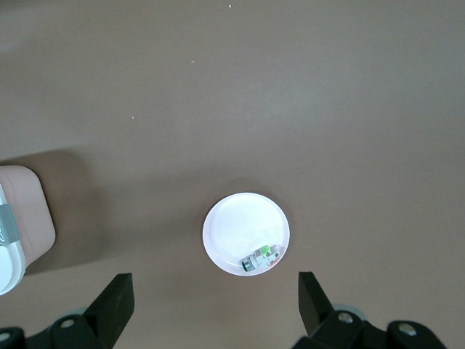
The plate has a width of 0.185 m.
